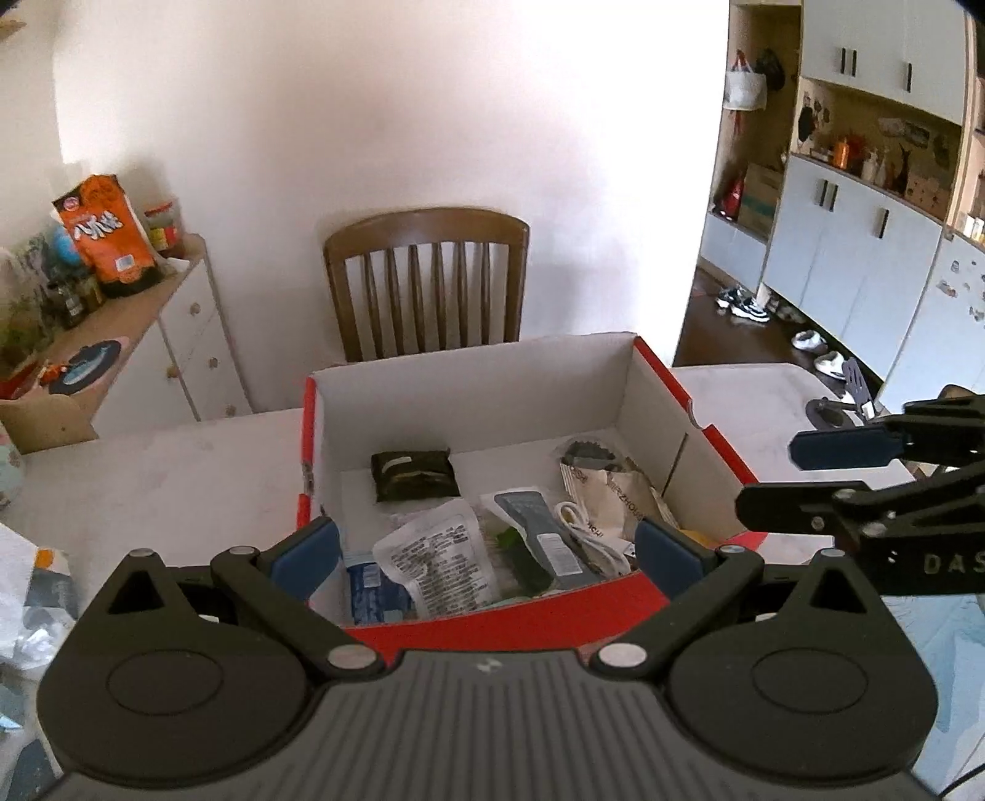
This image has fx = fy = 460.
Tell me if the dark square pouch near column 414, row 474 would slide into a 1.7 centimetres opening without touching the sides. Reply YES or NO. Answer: NO
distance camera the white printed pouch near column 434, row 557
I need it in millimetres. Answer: 269 millimetres
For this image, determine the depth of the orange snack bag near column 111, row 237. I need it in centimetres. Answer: 58.5 centimetres
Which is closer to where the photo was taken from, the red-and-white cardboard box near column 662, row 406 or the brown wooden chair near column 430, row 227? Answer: the red-and-white cardboard box
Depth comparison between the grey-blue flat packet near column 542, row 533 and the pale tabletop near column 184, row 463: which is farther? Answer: the pale tabletop
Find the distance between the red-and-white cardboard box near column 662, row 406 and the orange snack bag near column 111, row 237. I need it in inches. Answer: 36.0 inches
